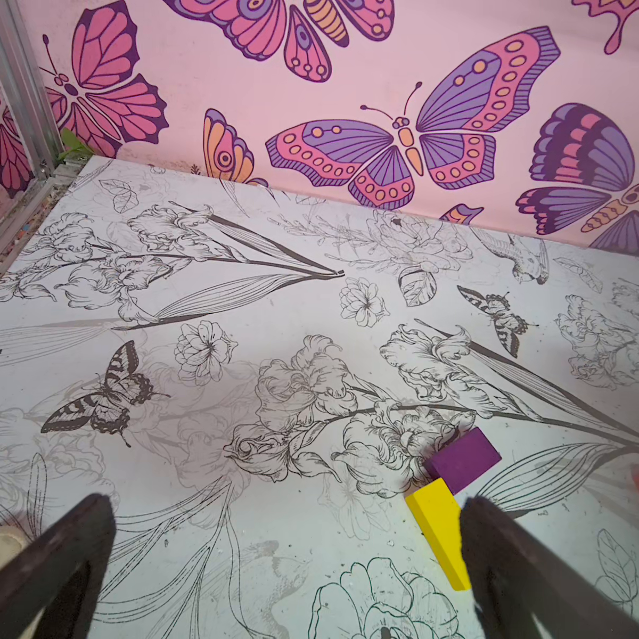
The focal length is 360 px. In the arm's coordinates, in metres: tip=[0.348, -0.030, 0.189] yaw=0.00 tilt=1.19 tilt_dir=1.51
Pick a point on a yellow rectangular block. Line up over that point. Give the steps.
Yellow rectangular block: pixel (434, 507)
Spot straight below the gripper: (244, 591)
Error right in the image ≈ 0.135 m
Error up in the image ≈ 0.047 m
Image right, in the arm's axes = (cos(yaw), sin(yaw)) = (cos(0.00), sin(0.00)) = (1.000, 0.000)
Image up, in the arm's axes = (-sin(yaw), cos(yaw)) = (0.000, 1.000)
Move = error right * image right + error up * image up = 0.135 * (1.000, 0.000) + 0.047 * (0.000, 1.000) = (0.135, 0.047) m
Target = tip + move = (0.348, -0.030) + (0.135, 0.047) = (0.483, 0.017) m
Length of the move = sqrt(0.135^2 + 0.047^2) = 0.143 m
Lined up before the move (within 0.02 m)? 0.143 >= 0.02, so no
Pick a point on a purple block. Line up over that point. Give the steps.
Purple block: pixel (470, 456)
Spot straight below the gripper: (244, 591)
Error right in the image ≈ 0.176 m
Error up in the image ≈ 0.085 m
Image right, in the arm's axes = (cos(yaw), sin(yaw)) = (cos(0.00), sin(0.00)) = (1.000, 0.000)
Image up, in the arm's axes = (-sin(yaw), cos(yaw)) = (0.000, 1.000)
Move = error right * image right + error up * image up = 0.176 * (1.000, 0.000) + 0.085 * (0.000, 1.000) = (0.176, 0.085) m
Target = tip + move = (0.348, -0.030) + (0.176, 0.085) = (0.524, 0.055) m
Length of the move = sqrt(0.176^2 + 0.085^2) = 0.195 m
Lined up before the move (within 0.02 m)? 0.195 >= 0.02, so no
